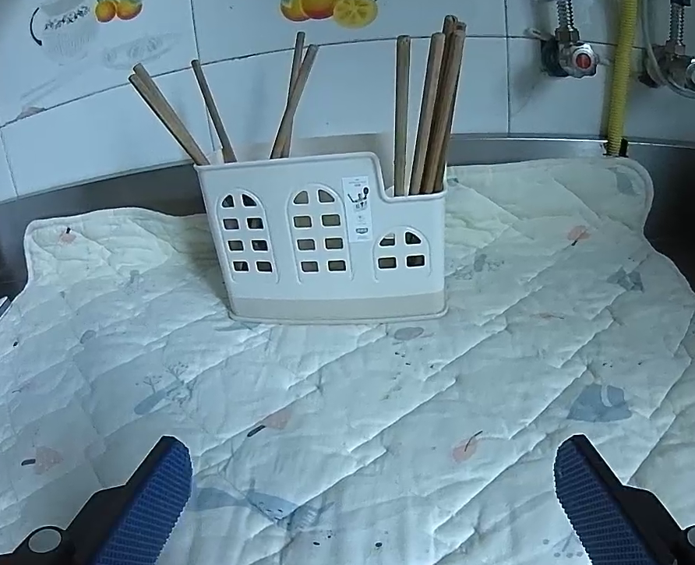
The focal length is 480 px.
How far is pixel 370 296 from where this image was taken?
0.39 meters

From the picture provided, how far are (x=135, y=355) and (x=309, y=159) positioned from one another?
0.22 metres

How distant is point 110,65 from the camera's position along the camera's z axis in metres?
0.48

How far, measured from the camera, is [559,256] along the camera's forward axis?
1.500 ft

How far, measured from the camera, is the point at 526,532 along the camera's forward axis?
206 mm

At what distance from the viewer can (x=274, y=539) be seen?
8.81 inches

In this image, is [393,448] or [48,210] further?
[48,210]

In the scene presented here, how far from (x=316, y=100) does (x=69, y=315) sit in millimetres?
355

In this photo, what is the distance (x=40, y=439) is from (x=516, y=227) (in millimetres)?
492

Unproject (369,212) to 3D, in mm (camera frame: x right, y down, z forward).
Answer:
(16, -52, 351)

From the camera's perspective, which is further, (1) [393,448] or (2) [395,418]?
(2) [395,418]

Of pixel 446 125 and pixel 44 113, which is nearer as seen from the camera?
pixel 446 125

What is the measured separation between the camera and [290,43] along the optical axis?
0.46m

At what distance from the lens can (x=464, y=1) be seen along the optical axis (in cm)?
42.1

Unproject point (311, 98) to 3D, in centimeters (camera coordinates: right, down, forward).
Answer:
(-4.0, -19.7, 48.8)

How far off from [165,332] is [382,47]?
13.91 inches

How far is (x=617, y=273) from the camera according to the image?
16.36 inches
